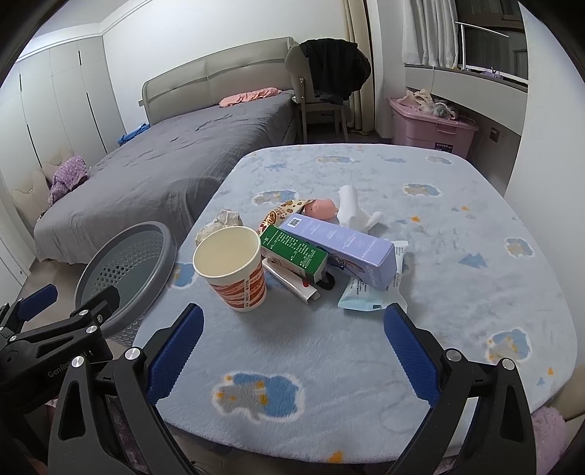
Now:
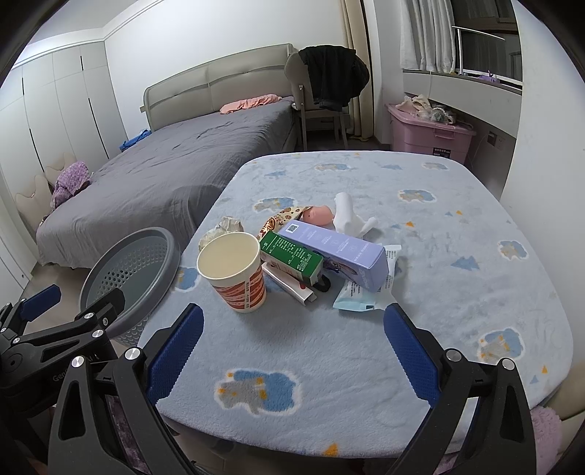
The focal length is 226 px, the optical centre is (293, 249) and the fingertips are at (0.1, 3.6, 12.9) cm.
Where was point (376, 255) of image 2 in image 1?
[385, 251]
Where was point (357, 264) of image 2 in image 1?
[364, 261]
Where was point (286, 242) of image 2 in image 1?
[288, 237]
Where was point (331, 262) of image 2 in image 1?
[336, 258]
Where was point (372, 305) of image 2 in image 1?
[379, 304]
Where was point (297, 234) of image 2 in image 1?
[299, 228]
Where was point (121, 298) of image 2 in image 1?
[115, 296]
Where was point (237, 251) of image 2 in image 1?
[236, 246]
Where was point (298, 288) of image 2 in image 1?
[301, 286]
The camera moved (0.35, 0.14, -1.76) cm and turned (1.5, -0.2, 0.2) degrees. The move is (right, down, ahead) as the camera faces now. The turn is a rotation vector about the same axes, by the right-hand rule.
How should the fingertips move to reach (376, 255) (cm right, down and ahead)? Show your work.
Same point in image 1: (385, 251)
Lens distortion: too large to triangulate
Depth by eye: about 21.3 cm
Right of the camera: about 8.2 cm
Down from the camera: about 0.6 cm
From the fingertips = (right, down, depth) - fingertips = (8.2, 0.6, 21.3) - (0.1, 3.6, 12.9) = (8.1, -3.0, 8.4) cm
Between the fingers? no
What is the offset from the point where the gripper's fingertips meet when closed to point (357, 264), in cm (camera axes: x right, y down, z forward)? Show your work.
Same point in image 1: (364, 261)
Lens distortion: small
With the camera's turn undone = (364, 261) rotated by (-1.5, 0.2, -0.2) degrees = (365, 267)
Parallax in x = 365 - 357 = 8 px, too small to triangulate
Depth by eye: about 21.7 cm
Right of the camera: about 6.3 cm
Down from the camera: about 1.5 cm
From the fingertips = (right, down, depth) - fingertips = (6.3, 1.5, 21.7) - (0.1, 3.6, 12.9) = (6.2, -2.1, 8.8) cm
Between the fingers? no
